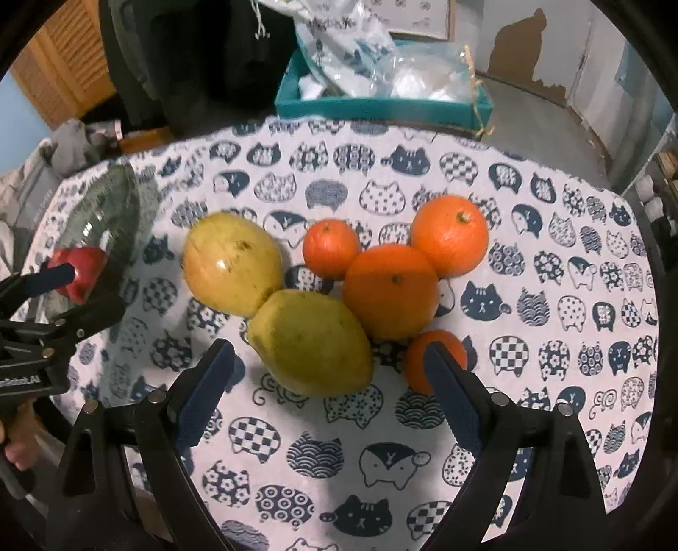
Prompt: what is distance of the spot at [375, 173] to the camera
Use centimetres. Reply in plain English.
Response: The spot at [375, 173] lies at roughly 23.7 cm from the camera.

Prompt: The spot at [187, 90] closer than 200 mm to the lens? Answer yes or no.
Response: no

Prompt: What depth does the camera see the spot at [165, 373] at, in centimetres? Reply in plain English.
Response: The spot at [165, 373] sits 17.7 cm from the camera.

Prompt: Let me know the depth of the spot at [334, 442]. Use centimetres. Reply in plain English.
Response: The range from the camera to the spot at [334, 442] is 15.9 cm.

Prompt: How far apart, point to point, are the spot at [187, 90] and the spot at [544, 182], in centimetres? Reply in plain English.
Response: The actual distance between the spot at [187, 90] and the spot at [544, 182] is close to 63.3 cm.

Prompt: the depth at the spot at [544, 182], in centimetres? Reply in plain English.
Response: The spot at [544, 182] lies at roughly 19.8 cm from the camera.

